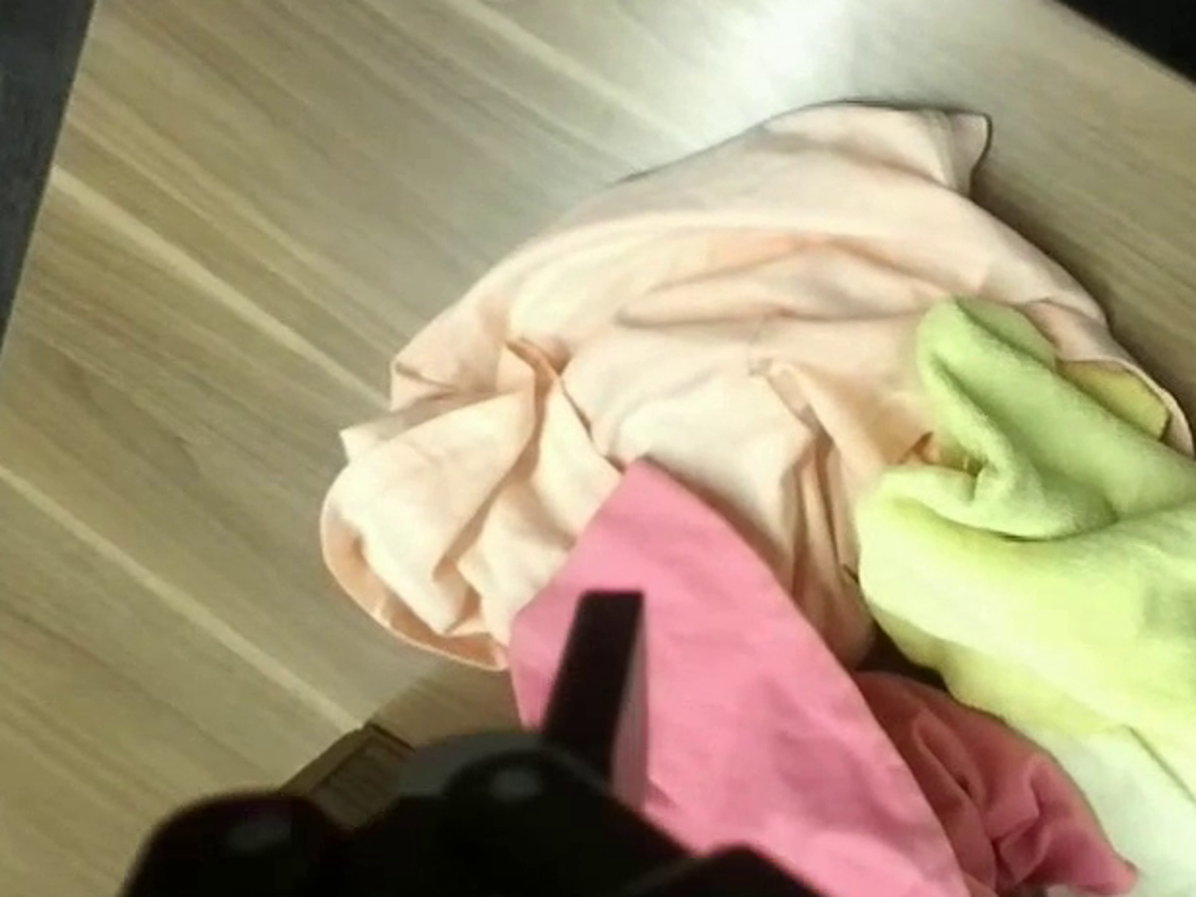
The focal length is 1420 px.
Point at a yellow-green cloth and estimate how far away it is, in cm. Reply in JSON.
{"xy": [1090, 567], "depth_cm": 44.9}
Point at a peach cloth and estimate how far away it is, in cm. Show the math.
Location: (684, 334)
Endpoints: (569, 217), (867, 646)
Span in the image = √((867 - 569)² + (646 - 217)²) = 522 px
Physical span ≈ 19.7 cm
Depth = focal length · physical span / span in the image = 1420 · 19.7 / 522 = 53.6 cm
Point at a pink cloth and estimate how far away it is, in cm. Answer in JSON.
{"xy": [1012, 810], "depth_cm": 51.6}
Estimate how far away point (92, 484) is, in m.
0.695
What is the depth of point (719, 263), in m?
0.510
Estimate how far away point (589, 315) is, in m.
0.541
